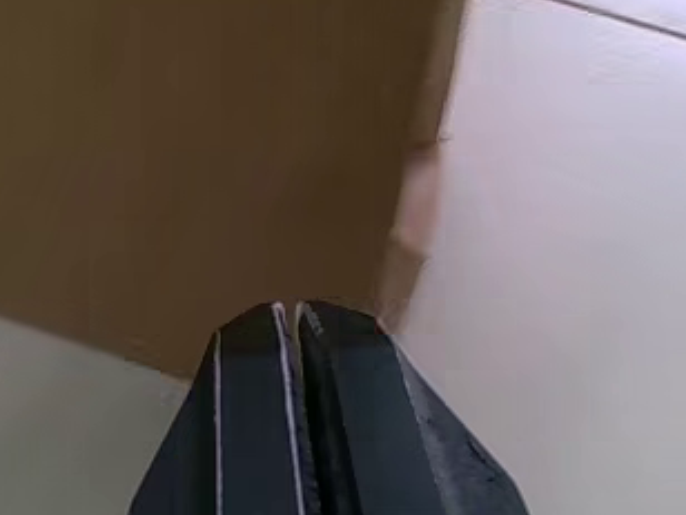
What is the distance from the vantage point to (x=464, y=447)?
0.235 feet

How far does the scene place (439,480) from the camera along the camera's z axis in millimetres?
67

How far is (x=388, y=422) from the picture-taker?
0.071 metres

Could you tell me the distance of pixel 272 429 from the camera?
0.071 m

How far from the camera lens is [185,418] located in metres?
0.076

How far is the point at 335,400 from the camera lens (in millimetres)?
72

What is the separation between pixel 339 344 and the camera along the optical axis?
0.257 feet

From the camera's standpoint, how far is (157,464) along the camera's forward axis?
0.073 metres
